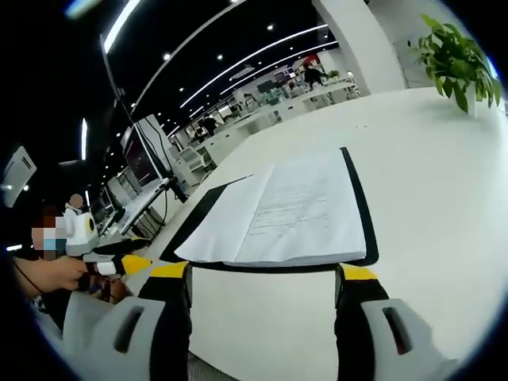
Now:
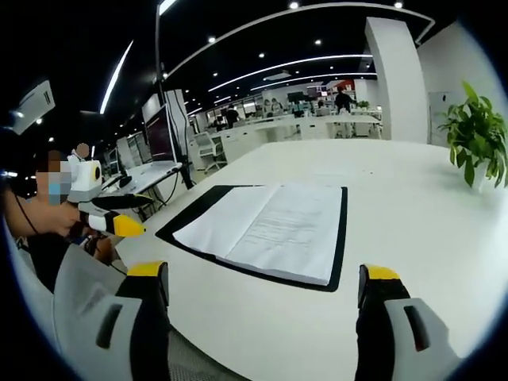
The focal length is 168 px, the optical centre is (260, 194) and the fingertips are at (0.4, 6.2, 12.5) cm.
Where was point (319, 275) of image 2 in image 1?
[351, 248]
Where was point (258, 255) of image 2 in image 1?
[270, 246]
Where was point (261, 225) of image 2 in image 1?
[264, 212]
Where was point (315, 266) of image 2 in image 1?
[342, 238]
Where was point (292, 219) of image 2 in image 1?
[297, 195]
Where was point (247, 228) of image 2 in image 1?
[250, 220]
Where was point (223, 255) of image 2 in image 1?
[232, 258]
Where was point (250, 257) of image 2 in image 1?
[262, 251]
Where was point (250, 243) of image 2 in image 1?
[258, 235]
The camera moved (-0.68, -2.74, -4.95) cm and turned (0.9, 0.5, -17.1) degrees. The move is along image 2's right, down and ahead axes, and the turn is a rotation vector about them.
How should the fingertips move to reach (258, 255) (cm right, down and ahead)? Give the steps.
In image 1: (270, 246)
Lens distortion: small
Corrected for the turn = (270, 246) rotated by (-0.9, -0.5, 17.1) degrees = (252, 249)
Disparity in x = 252 − 258 = -6 px, too small to triangulate
Depth by eye ≈ 28.1 cm
Right of the camera ≈ -0.4 cm
Down from the camera ≈ 10.7 cm
From the fingertips = (right, down, depth) − fingertips = (-0.4, 10.7, 28.1) − (0.4, 6.2, 12.5) = (-0.8, 4.5, 15.6) cm
Between the fingers? no
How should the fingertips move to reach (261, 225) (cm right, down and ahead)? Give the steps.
In image 1: (264, 212)
Lens distortion: small
Corrected for the turn = (264, 212) rotated by (-0.9, -0.5, 17.1) degrees = (257, 215)
Disparity in y = 215 − 225 = -10 px
Pixels from centre = 215 − 194 = 21 px
Depth = (focal length × move down − pixels from centre × move ahead) ÷ disparity = (168 × (-2.74) − 21 × (-4.95)) ÷ (-10) = (-460.32 − (-103.95)) ÷ (-10) = -356.37 ÷ (-10) = 35.6 cm
Right of the camera = (x − centre x) × depth ÷ focal length = (261 − 260) × 35.6 ÷ 168 = 0.2 cm
Down from the camera = (y − centre y) × depth ÷ focal length = (225 − 194) × 35.6 ÷ 168 = 6.6 cm
From the fingertips = (right, down, depth) − fingertips = (0.2, 6.6, 35.6) − (0.4, 6.2, 12.5) = (-0.2, 0.4, 23.1) cm
Between the fingers? no
